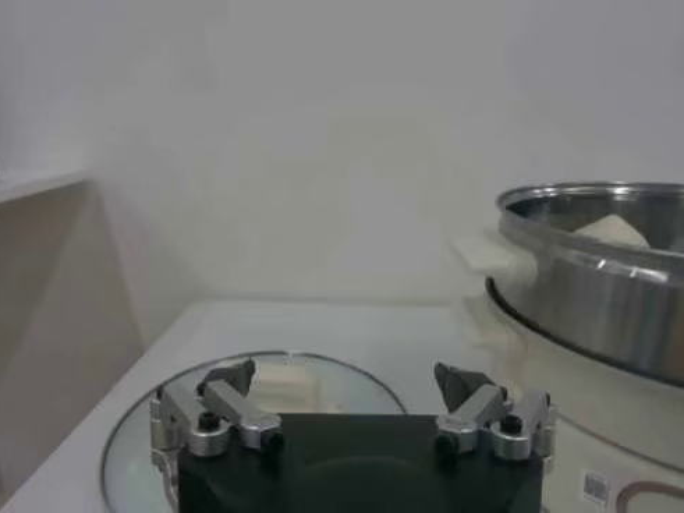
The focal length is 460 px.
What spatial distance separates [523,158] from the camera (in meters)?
0.64

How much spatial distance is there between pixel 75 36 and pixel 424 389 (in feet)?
2.20

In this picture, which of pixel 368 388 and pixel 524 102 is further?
pixel 524 102

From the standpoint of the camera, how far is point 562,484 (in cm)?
31.2

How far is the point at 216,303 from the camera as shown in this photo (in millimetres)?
716

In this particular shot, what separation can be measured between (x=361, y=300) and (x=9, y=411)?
0.70m

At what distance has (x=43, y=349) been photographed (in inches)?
30.92

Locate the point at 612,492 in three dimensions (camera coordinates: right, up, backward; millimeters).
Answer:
(168, -147, -286)

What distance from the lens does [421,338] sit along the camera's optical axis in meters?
0.61

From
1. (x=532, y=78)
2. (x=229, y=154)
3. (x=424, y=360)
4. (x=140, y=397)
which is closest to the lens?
(x=140, y=397)

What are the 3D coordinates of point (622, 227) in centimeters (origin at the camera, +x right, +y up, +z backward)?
(25.1, 2.5, -41.9)

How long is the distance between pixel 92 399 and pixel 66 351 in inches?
3.88

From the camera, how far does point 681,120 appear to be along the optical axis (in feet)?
2.02

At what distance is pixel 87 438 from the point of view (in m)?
0.42

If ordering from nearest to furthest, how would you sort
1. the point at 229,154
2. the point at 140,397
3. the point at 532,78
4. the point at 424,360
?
the point at 140,397
the point at 424,360
the point at 532,78
the point at 229,154

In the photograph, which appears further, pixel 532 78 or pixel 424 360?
pixel 532 78

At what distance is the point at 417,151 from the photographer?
25.66 inches

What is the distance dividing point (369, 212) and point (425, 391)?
0.28 metres

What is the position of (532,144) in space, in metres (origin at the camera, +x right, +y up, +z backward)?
(0.261, 0.153, -0.639)

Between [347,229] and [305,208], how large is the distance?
0.228 feet

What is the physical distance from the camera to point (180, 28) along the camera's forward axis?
63.1 cm

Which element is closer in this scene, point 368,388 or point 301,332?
point 368,388

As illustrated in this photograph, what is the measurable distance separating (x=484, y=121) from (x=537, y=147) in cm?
8.1
